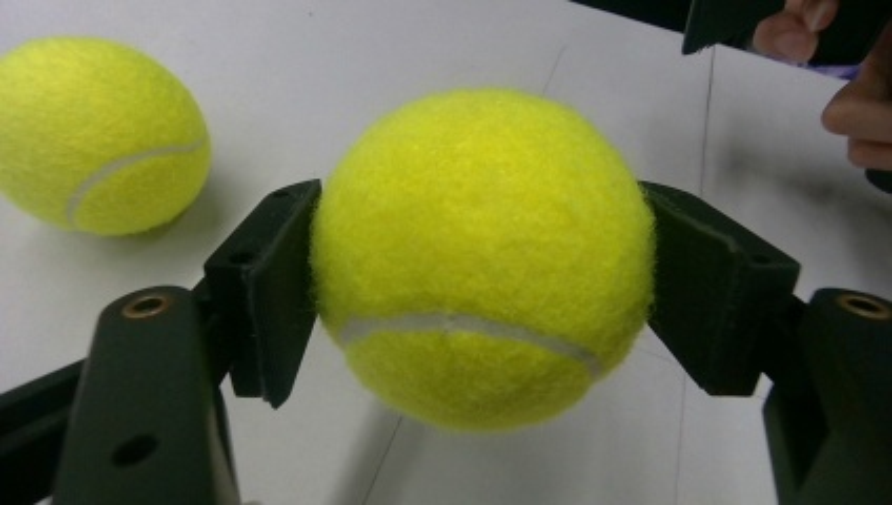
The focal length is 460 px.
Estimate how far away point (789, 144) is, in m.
0.260
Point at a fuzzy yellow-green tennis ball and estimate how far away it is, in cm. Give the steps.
Location: (104, 131)
Endpoints: (105, 41), (105, 234)
Size in pixels = 234 - 41 = 193 px
Actual size ≈ 6.2 cm
Distance from the camera = focal length · actual size / size in pixels = 460 · 6.2 / 193 = 14.8 cm
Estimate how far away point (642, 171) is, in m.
0.233
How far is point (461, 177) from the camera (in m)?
0.063
